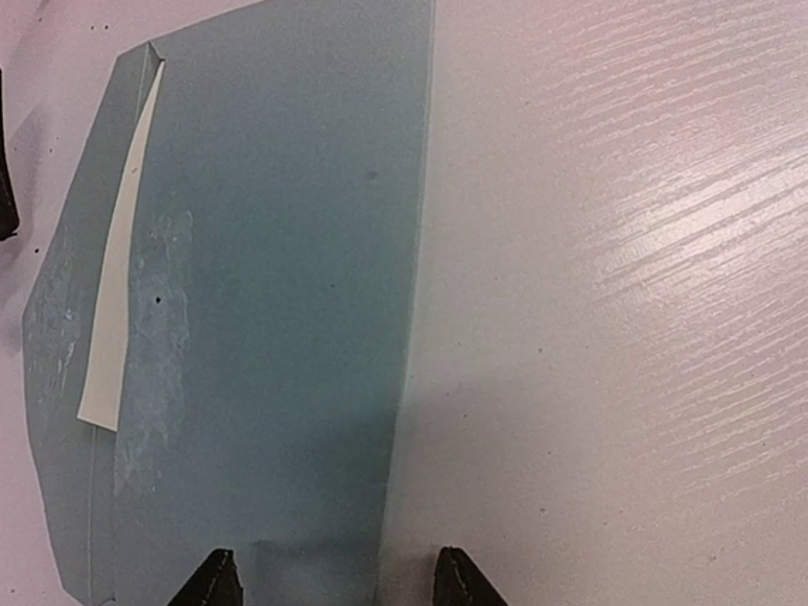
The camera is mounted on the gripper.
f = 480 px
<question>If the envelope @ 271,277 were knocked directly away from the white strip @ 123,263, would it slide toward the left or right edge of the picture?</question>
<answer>right</answer>
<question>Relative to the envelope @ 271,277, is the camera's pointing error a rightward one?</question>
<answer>yes</answer>
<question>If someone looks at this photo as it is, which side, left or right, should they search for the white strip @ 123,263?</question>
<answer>left</answer>
